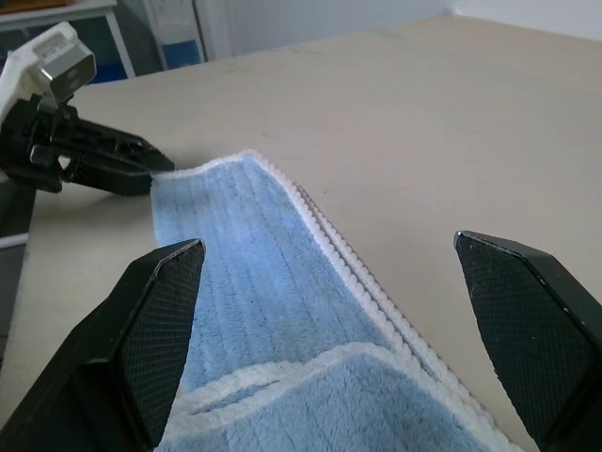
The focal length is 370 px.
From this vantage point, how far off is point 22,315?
23.2 centimetres
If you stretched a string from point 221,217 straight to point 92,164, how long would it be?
10.1 centimetres
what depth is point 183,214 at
28.1 centimetres
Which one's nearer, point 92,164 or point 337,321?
Point 337,321
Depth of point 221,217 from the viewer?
27.2 centimetres
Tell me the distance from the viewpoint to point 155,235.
27.0 centimetres
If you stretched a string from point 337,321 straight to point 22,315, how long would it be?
19.9 centimetres
